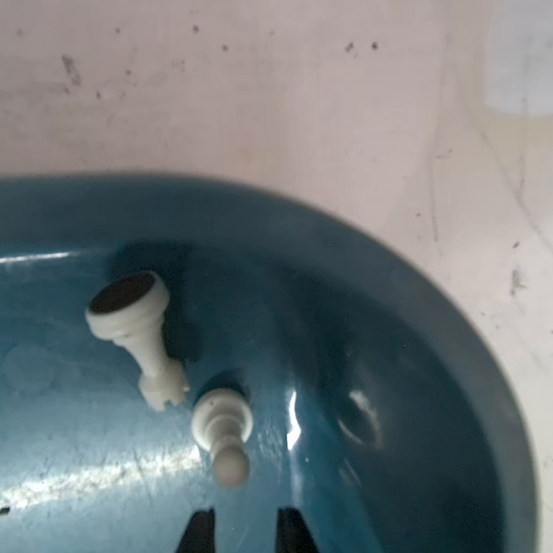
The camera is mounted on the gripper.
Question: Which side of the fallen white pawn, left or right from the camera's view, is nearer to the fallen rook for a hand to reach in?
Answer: left

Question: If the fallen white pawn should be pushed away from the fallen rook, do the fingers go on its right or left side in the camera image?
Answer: left

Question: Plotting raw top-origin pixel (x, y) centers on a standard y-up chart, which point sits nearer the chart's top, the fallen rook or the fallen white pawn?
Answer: the fallen white pawn

